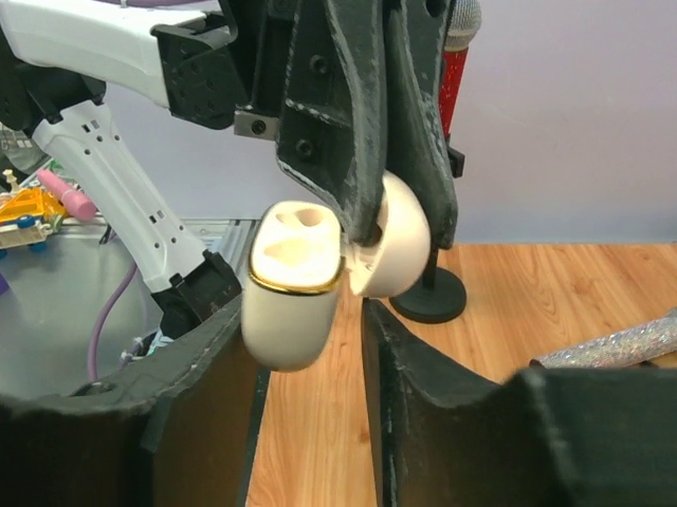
**How much farther off is the spot at x=567, y=37 than the spot at x=289, y=362 in cm? Tell me briefly.**
By about 50.9 centimeters.

**Determine whether the spot at x=51, y=387 or the spot at x=537, y=189 is closer to the camera. Tell me briefly.**
It's the spot at x=51, y=387.

**Which one's nearer, the spot at x=515, y=163 or the spot at x=325, y=127? Tell me briefly.**
The spot at x=325, y=127, I think.

**Could you estimate how far the spot at x=260, y=107 is from the camera in cm? Tell me briefly.**
18.2 centimeters from the camera.

**Estimate how far the spot at x=289, y=362 lies from the spot at x=325, y=127 in the physical scene. [cm] Tell me briefly.**
Close to 9.1 centimeters.

**What distance is there between the spot at x=515, y=163 and the spot at x=567, y=37 in cm? Tell me briefly.**
About 18.9 centimeters, straight-line.

**Tell me how far it is between the spot at x=51, y=387 and the spot at x=260, y=107. [cm] Tell me briefly.**
Approximately 53.7 centimeters.

